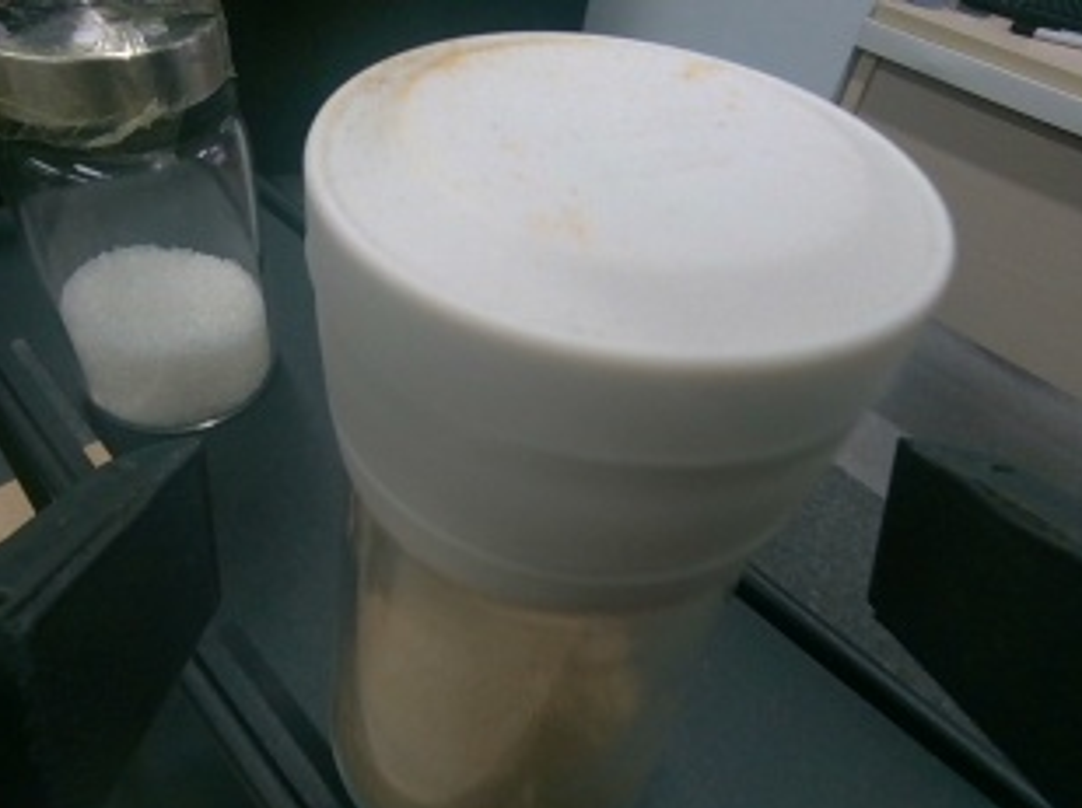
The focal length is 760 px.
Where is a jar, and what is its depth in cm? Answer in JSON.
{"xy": [99, 89], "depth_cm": 15.0}
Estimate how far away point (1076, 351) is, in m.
1.24
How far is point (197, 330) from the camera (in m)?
0.20
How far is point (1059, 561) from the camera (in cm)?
7.1
